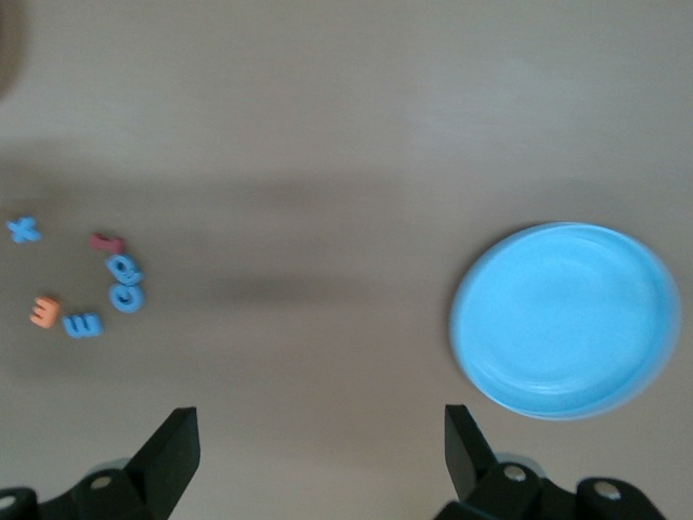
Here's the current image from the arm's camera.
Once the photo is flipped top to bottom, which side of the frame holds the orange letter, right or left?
left
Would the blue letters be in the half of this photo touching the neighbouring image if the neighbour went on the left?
yes
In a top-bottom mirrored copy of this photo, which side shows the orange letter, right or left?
left
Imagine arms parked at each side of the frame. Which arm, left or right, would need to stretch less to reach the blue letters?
left
